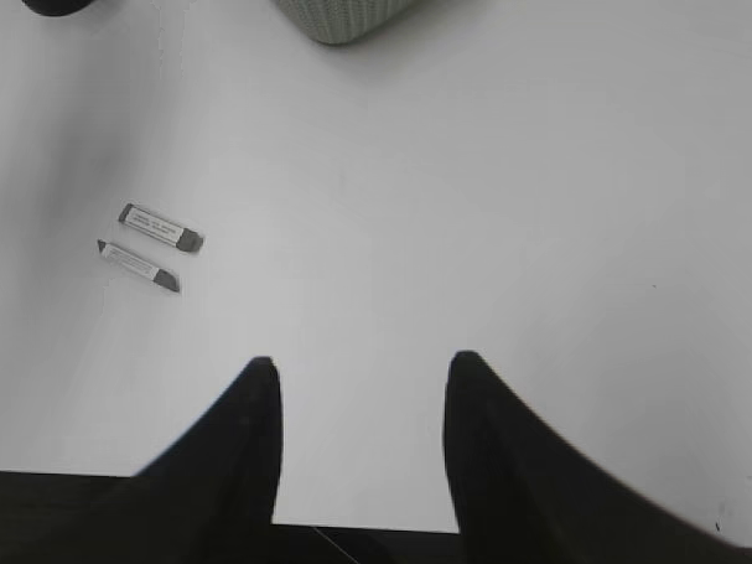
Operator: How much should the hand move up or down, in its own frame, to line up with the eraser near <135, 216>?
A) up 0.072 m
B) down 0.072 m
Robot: B
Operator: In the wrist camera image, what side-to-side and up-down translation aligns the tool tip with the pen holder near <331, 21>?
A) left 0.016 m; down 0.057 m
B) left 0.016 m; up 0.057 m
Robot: B
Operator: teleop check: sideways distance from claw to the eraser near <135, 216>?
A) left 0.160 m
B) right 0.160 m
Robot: A
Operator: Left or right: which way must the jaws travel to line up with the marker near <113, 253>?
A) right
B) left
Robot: B
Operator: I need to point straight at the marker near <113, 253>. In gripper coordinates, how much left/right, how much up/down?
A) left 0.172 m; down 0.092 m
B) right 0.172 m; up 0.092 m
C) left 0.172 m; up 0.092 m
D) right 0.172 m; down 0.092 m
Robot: A
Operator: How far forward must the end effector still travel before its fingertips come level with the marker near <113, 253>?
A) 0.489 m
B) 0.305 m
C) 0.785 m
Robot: B
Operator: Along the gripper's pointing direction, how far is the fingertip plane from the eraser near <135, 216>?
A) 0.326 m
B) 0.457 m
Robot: A
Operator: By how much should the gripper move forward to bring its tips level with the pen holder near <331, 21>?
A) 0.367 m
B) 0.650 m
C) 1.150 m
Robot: A
